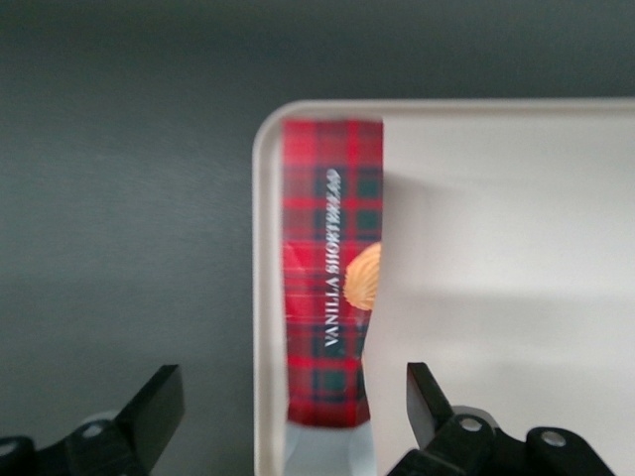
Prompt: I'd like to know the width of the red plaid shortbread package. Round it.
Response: To grasp the red plaid shortbread package, the gripper must open about 4 centimeters.

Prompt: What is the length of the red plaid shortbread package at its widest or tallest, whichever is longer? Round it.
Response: Taking its longest dimension, the red plaid shortbread package measures about 12 centimeters.

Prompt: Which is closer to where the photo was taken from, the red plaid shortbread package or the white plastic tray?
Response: Between the red plaid shortbread package and the white plastic tray, the one that comes first in depth is the red plaid shortbread package.

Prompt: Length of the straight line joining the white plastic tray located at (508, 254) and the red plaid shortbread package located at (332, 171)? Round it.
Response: The distance of the white plastic tray located at (508, 254) from the red plaid shortbread package located at (332, 171) is about 16 centimeters.

